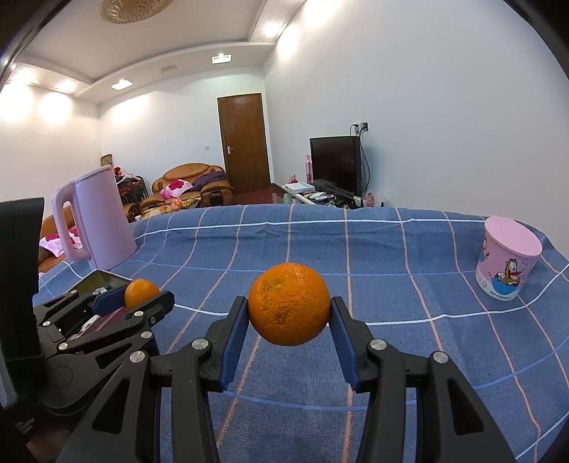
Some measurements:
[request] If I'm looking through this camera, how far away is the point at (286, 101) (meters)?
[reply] Approximately 2.722 m.
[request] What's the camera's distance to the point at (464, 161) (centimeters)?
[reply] It's 71.2 cm away.
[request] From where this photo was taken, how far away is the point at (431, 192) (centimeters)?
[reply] Its depth is about 98.9 cm.
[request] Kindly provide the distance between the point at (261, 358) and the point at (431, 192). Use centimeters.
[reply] ~121.8 cm
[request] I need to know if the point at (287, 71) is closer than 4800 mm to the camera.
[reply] yes
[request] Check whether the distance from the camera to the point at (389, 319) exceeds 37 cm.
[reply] no
